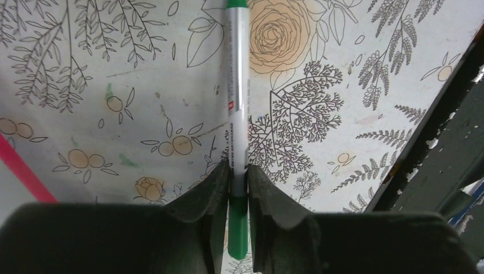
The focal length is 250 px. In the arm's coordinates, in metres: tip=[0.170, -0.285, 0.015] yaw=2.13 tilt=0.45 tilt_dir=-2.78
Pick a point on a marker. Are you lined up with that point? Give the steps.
Marker: pixel (236, 28)
Spot straight below the gripper: (239, 170)
Gap right in the picture ≈ -0.001 m
Gap up in the picture ≈ 0.079 m
Picture right, in the arm's axes = (cos(yaw), sin(yaw)) = (cos(2.13), sin(2.13)) = (-0.531, 0.848)
Picture up, in the arm's axes = (-sin(yaw), cos(yaw)) = (-0.848, -0.531)
Move = gap right × picture right + gap up × picture up = -0.001 × (-0.531, 0.848) + 0.079 × (-0.848, -0.531) = (-0.066, -0.043) m
Goal = tip + move = (0.170, -0.285) + (-0.066, -0.043) = (0.104, -0.328) m
Length of the move = √((-0.066)² + (-0.043)²) = 0.079 m
Lined up (within 0.02 m)? 0.079 ≥ 0.02, so no
